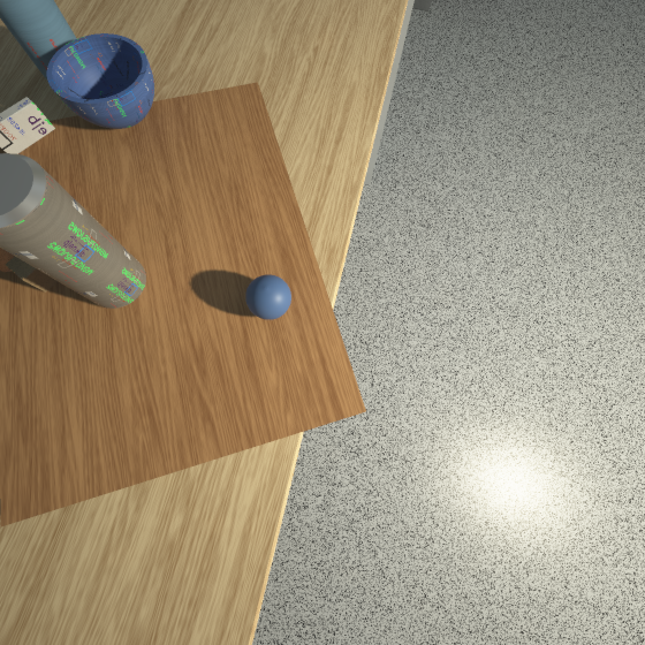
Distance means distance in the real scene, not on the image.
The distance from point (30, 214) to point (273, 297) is 6.2 in.
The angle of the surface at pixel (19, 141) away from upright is 0 degrees.
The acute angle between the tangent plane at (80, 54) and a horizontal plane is 85 degrees.
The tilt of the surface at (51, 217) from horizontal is 90 degrees.
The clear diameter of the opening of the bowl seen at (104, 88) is 3.4 in.
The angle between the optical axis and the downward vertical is 18 degrees.
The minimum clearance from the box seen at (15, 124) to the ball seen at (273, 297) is 11.8 in.
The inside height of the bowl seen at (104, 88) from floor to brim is 1.9 in.
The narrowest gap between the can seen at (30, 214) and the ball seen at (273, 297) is 3.9 in.
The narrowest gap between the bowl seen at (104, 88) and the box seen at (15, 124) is 1.1 in.
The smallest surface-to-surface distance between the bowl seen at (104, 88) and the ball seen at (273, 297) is 8.7 in.
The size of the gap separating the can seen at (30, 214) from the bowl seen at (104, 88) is 5.4 in.
